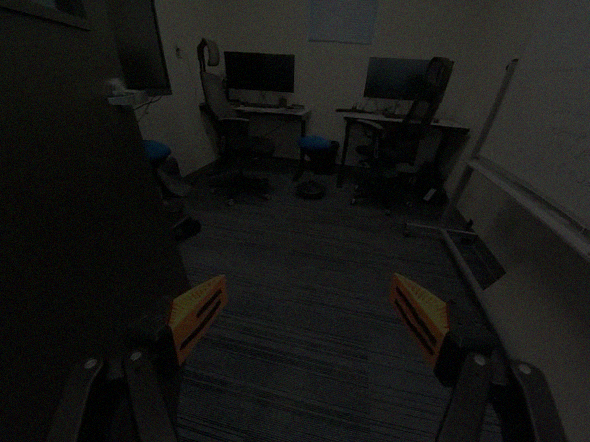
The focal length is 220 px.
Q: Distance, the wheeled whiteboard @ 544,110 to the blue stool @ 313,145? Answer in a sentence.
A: I get 148.8 cm.
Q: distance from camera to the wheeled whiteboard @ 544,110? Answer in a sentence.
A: It's 96.7 cm away.
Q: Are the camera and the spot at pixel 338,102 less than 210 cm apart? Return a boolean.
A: false
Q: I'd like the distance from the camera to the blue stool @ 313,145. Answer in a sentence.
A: The camera is 203.6 cm from the blue stool @ 313,145.
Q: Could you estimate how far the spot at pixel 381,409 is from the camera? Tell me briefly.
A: Approximately 87.4 cm.
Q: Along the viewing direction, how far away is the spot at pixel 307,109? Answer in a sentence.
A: It's roughly 261.5 cm from the lens.
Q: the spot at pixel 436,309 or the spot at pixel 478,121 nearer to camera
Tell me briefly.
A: The spot at pixel 436,309, it seems.
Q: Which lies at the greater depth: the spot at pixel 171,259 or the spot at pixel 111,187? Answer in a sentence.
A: I'd go with the spot at pixel 171,259.
